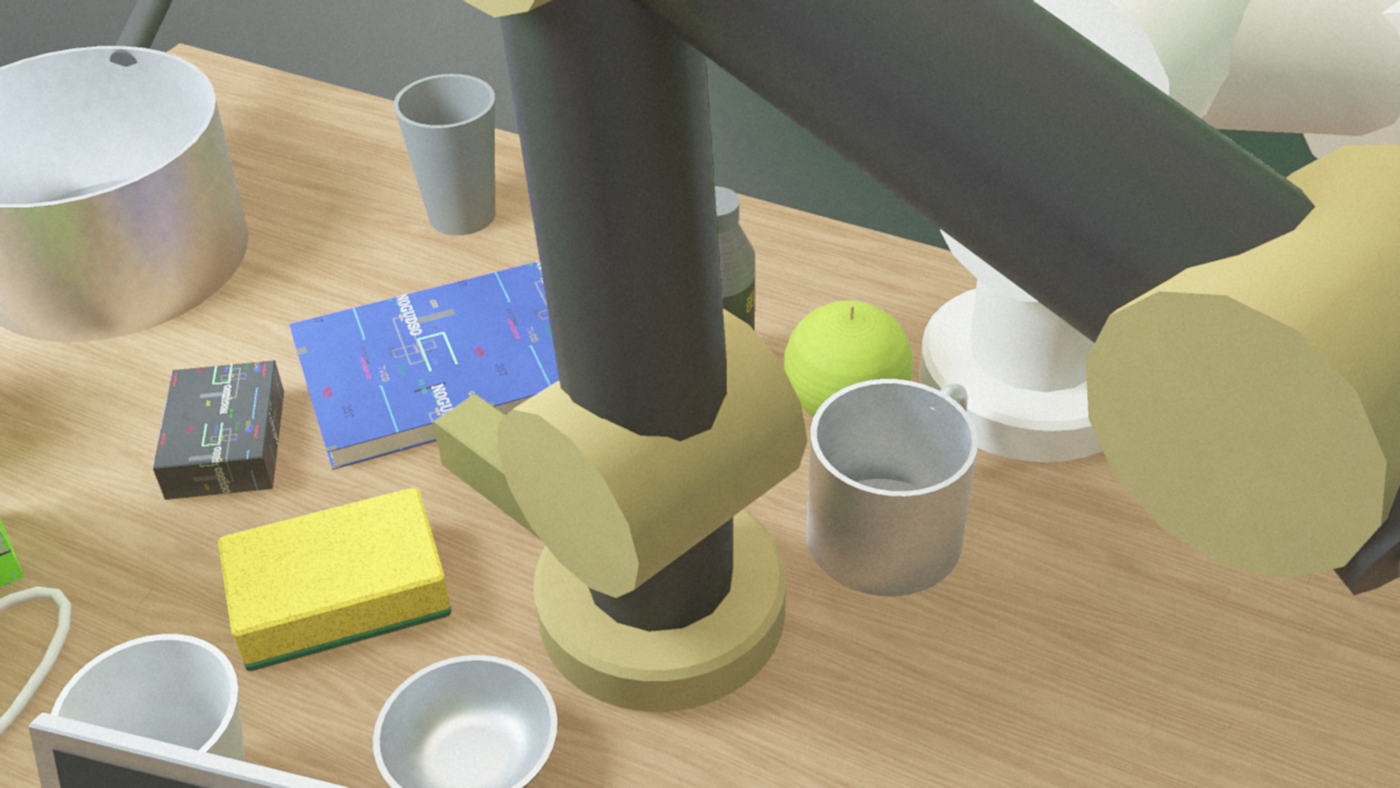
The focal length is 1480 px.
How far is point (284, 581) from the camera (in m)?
0.806
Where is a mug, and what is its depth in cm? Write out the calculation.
Position in the image: (890, 456)
Opposite edges: (885, 595), (897, 380)
Apparent size = √((897 - 885)² + (595 - 380)²) = 215 px
Physical size ≈ 12.2 cm
Depth = focal length · physical size / apparent size = 1480 · 12.2 / 215 = 84.0 cm
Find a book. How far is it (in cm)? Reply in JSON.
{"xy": [424, 360], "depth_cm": 96.5}
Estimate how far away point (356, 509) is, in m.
0.844
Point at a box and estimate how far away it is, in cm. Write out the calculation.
Position in the image: (220, 430)
Opposite edges: (159, 435), (280, 424)
Apparent size = √((280 - 159)² + (435 - 424)²) = 121 px
Physical size ≈ 7.2 cm
Depth = focal length · physical size / apparent size = 1480 · 7.2 / 121 = 88.1 cm
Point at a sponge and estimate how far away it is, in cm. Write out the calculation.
Position in the image: (332, 579)
Opposite edges: (228, 606), (436, 552)
Apparent size = √((436 - 228)² + (606 - 552)²) = 215 px
Physical size ≈ 11.4 cm
Depth = focal length · physical size / apparent size = 1480 · 11.4 / 215 = 78.5 cm
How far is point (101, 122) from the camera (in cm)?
111.2
